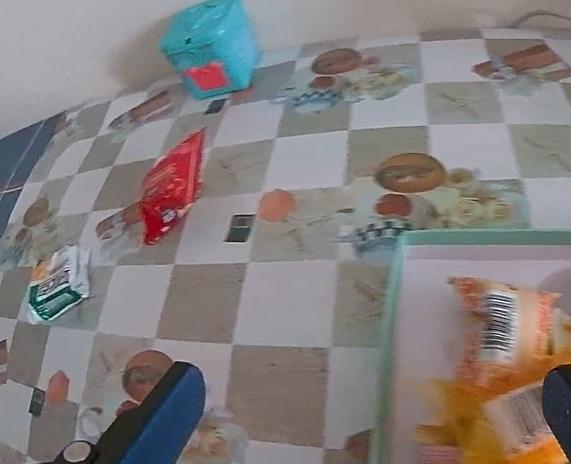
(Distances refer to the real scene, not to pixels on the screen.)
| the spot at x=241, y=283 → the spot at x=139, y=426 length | 8.2 inches |
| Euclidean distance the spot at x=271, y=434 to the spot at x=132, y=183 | 11.1 inches |
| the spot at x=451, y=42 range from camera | 14.3 inches |
